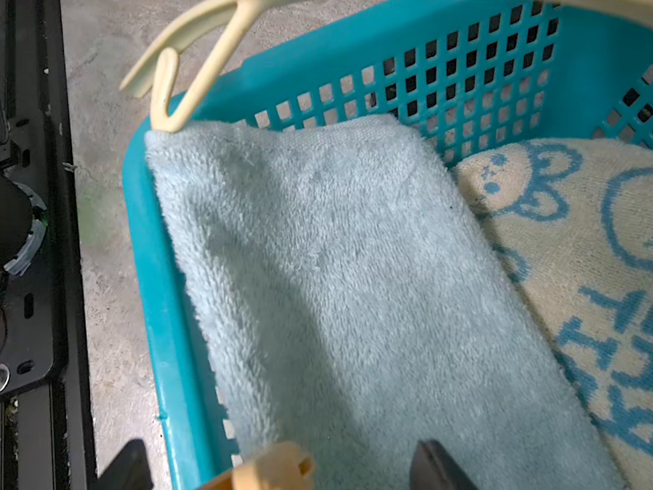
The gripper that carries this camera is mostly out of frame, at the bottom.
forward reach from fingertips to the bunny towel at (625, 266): 93 mm
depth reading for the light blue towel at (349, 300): 171 mm
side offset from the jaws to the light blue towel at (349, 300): 28 mm right
